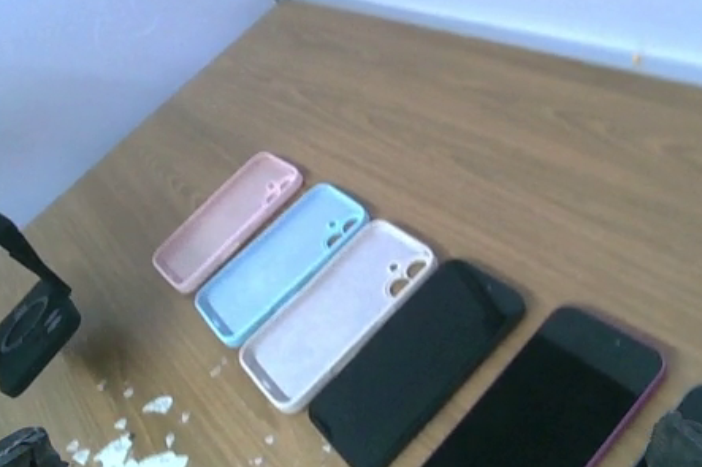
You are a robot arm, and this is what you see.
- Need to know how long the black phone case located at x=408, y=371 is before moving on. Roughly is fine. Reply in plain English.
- That's around 15 cm.
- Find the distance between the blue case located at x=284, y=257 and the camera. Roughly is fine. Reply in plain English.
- 51 cm, roughly.
